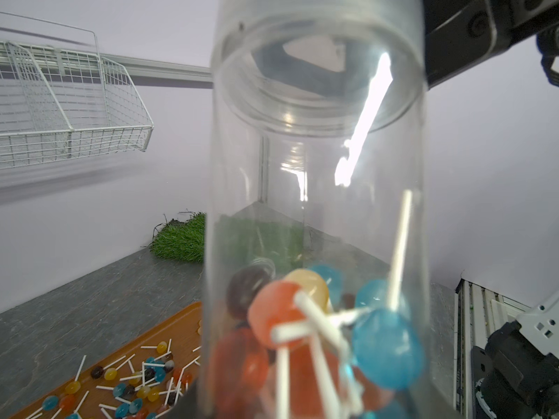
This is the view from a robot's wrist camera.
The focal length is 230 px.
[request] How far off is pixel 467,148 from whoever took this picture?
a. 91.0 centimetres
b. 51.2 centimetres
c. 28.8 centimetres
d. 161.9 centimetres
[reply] b
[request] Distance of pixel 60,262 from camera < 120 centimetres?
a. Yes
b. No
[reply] a
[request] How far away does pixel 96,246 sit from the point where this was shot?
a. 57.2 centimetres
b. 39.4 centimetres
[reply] a
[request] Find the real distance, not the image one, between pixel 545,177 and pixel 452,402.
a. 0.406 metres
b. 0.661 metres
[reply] b
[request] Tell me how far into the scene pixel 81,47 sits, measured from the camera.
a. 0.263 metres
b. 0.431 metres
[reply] b
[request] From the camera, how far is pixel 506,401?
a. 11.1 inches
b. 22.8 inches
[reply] a
